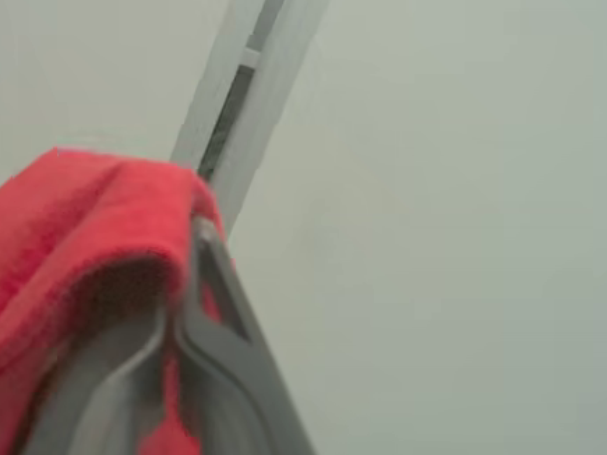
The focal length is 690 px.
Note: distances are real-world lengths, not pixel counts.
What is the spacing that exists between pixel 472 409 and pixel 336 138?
1.277 ft

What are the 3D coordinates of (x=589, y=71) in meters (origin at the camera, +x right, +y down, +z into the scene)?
(0.296, -0.166, 0.792)

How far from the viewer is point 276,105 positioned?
652mm

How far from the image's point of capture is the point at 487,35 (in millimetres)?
722

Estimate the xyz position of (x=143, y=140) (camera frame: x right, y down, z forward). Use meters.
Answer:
(-0.143, -0.078, 0.604)

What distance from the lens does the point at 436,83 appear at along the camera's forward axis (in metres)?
0.716

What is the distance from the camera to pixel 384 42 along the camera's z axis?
2.216 feet

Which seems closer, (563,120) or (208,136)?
(208,136)

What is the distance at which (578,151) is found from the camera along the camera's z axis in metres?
0.824

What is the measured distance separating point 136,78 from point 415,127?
292 mm

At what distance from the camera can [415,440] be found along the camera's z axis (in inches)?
33.82

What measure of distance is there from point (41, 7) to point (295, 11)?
0.228 metres

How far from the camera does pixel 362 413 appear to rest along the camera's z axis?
0.814 m

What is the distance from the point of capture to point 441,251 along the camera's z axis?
2.588 feet

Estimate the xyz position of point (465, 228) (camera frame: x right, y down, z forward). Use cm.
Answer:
(16.8, -0.1, 79.2)

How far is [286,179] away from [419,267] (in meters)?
0.191

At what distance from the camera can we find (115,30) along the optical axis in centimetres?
55.5

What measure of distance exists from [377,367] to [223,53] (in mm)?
392

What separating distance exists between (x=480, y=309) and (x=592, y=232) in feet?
0.523
